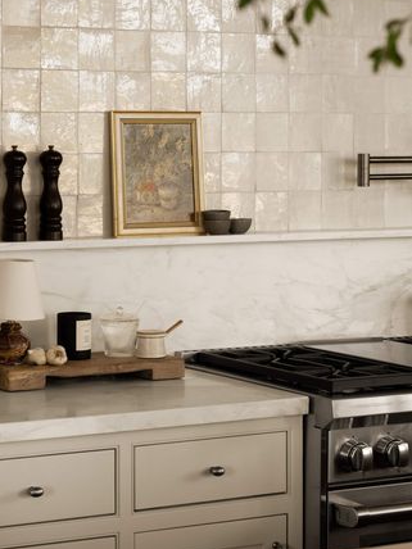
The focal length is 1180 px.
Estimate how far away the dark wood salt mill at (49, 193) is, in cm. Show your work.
Endpoints: (51, 145), (51, 241)
Actual size ≈ 25.1 cm
Size in pixels = 241 - 145 = 96 px
Depth = focal length × actual size / size in pixels = 1180 × 25.1 / 96 = 308.5 cm
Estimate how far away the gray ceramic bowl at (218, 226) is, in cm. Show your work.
Endpoints: (202, 225), (231, 224)
Actual size ≈ 7.9 cm
Size in pixels = √((231 - 202)² + (225 - 224)²) = 29 px
Depth = focal length × actual size / size in pixels = 1180 × 7.9 / 29 = 321.4 cm
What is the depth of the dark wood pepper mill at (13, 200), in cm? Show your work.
Endpoints: (14, 146), (13, 242)
Actual size ≈ 25.1 cm
Size in pixels = √((14 - 13)² + (242 - 146)²) = 96 px
Depth = focal length × actual size / size in pixels = 1180 × 25.1 / 96 = 308.5 cm
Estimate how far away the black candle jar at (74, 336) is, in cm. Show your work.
Endpoints: (74, 311), (74, 360)
Actual size ≈ 12.4 cm
Size in pixels = 360 - 311 = 49 px
Depth = focal length × actual size / size in pixels = 1180 × 12.4 / 49 = 298.6 cm
